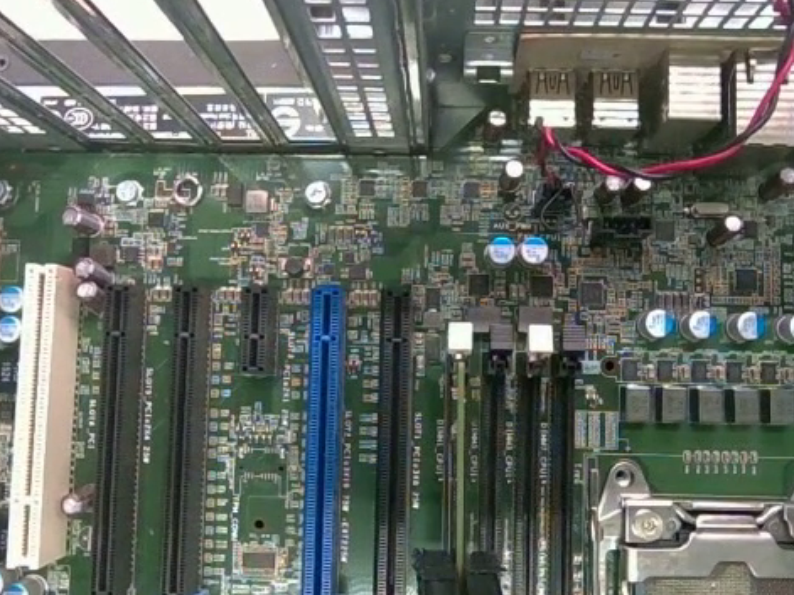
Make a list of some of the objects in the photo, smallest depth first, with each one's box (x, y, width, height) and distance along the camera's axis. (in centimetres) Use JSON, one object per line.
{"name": "white expansion slot", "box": [5, 265, 74, 305], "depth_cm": 18.9}
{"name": "black memory slot", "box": [442, 356, 18, 197], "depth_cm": 19.4}
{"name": "black expansion slot", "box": [239, 285, 39, 91], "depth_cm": 19.5}
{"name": "black memory slot", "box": [479, 352, 28, 199], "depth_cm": 19.6}

